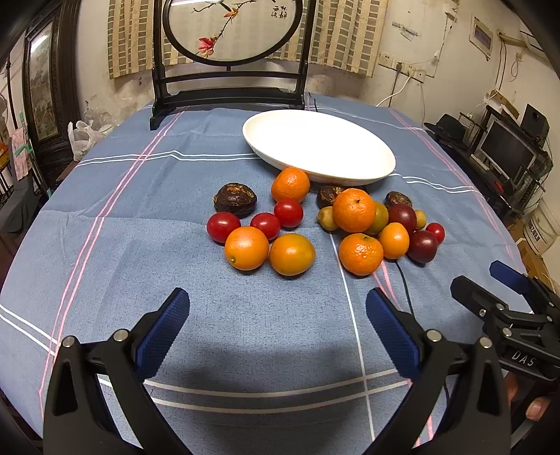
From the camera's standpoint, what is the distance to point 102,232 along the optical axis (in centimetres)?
19.4

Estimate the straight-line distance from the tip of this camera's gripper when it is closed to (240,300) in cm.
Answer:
5.4

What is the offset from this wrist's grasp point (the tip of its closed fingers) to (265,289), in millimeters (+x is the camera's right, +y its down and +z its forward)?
(-10, 15, 47)

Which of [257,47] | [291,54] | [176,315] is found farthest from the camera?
[291,54]

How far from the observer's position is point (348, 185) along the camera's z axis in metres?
0.26

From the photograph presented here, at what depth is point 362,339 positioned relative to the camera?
0.15 m

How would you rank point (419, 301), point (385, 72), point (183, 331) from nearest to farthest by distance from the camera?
point (183, 331)
point (419, 301)
point (385, 72)

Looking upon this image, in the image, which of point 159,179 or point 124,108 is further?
point 124,108

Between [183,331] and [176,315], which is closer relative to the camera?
[176,315]

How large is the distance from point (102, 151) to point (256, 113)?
1.173 ft

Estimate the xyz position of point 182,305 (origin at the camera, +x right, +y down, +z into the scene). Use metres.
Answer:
(-0.048, 0.038, 0.098)

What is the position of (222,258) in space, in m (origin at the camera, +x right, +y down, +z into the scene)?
(-0.050, 0.025, 0.193)

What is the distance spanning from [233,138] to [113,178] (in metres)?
0.22

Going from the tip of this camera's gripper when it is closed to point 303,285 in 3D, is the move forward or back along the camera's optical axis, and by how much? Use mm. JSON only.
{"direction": "forward", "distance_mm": 53}

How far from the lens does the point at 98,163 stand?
0.28 m

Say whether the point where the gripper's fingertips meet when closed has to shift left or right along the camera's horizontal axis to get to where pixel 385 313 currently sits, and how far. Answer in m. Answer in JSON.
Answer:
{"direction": "right", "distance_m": 0.050}

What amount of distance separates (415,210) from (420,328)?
0.23 metres

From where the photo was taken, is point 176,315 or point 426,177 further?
point 426,177

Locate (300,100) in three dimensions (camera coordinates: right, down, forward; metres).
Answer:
(0.053, -0.296, 0.423)

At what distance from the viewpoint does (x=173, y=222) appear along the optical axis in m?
0.21

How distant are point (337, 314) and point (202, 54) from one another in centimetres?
53.3

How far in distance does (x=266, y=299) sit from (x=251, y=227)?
0.06 m

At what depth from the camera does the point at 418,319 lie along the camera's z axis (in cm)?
16.4

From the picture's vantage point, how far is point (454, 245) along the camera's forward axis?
0.760ft

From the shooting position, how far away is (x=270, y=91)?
1.407ft

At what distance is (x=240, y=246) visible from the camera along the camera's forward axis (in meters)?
0.17

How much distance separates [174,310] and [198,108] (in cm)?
51.9
